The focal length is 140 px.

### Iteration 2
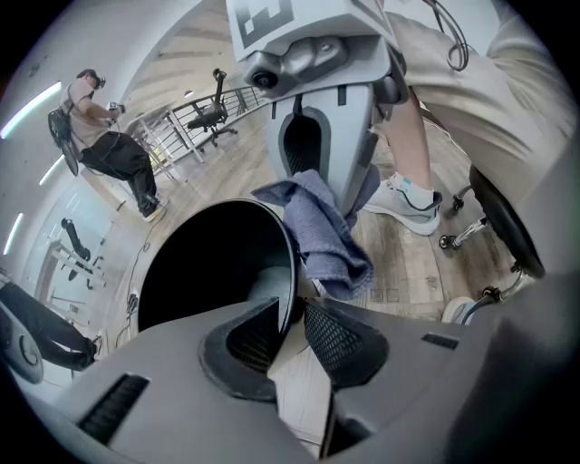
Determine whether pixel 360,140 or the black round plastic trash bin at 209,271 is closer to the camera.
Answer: pixel 360,140

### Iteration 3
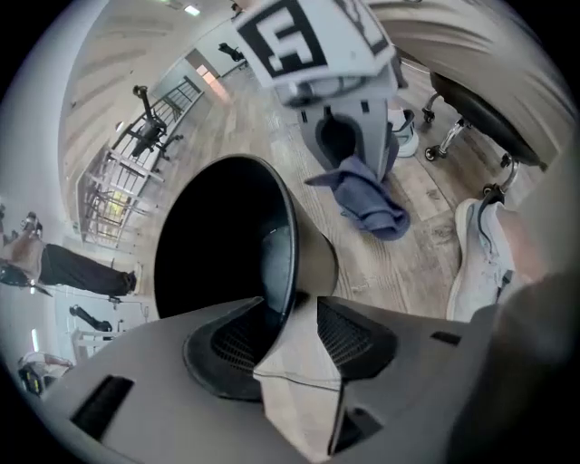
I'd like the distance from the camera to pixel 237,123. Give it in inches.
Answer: 28.4 inches
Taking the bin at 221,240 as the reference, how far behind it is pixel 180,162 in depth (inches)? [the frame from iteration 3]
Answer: 31.9 inches
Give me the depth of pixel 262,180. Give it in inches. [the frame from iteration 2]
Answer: 26.5 inches
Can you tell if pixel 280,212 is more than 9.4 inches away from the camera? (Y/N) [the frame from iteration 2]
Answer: Y
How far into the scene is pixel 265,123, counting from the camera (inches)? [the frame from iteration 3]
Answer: 22.9 inches
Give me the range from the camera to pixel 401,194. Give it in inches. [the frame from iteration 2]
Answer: 11.1 inches
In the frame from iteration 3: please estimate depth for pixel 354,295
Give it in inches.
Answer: 10.2 inches
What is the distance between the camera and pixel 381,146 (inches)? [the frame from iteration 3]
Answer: 3.8 inches
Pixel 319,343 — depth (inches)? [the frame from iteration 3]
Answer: 10.1 inches
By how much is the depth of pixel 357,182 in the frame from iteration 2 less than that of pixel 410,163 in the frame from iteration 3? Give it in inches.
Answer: 7.4 inches
